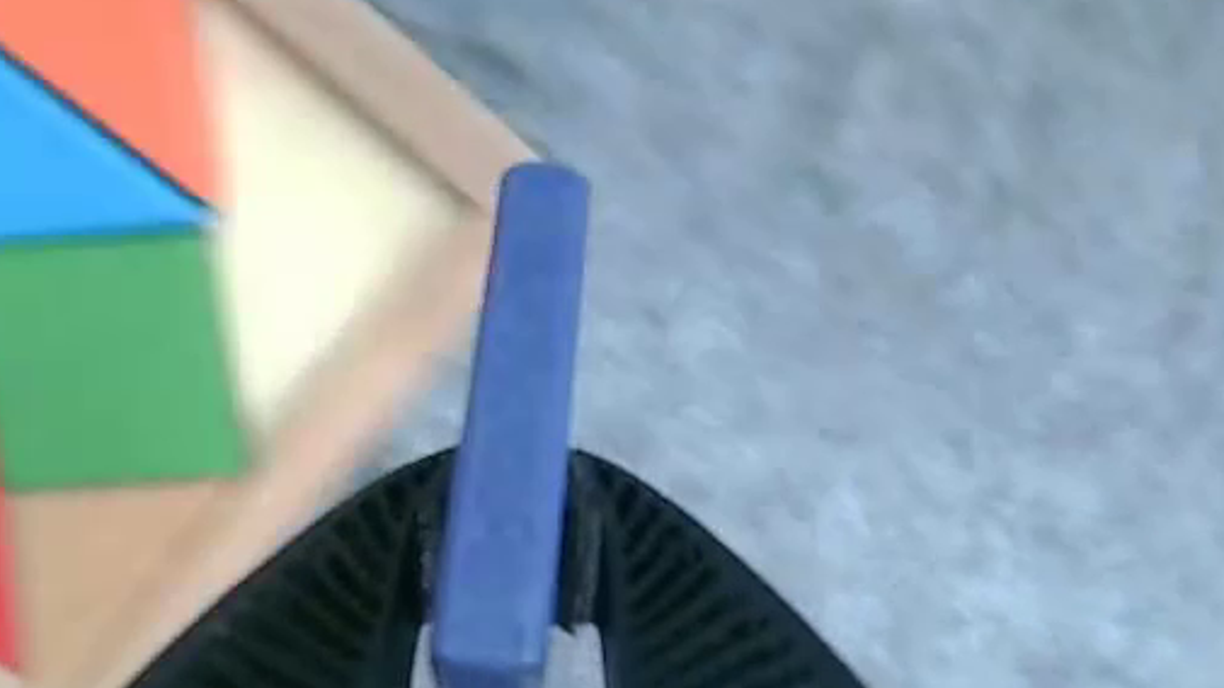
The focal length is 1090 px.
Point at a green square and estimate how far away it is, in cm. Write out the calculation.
Pixel: (98, 345)
Edges: (89, 240), (112, 483)
Size in pixels = √((112 - 89)² + (483 - 240)²) = 244 px
Real size ≈ 3.6 cm
Depth = focal length · real size / size in pixels = 1090 · 3.6 / 244 = 16.1 cm
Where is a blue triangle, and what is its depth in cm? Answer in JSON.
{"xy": [32, 170], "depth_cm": 14.8}
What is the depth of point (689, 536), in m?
0.109
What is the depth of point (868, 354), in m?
0.170
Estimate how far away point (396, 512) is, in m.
0.111
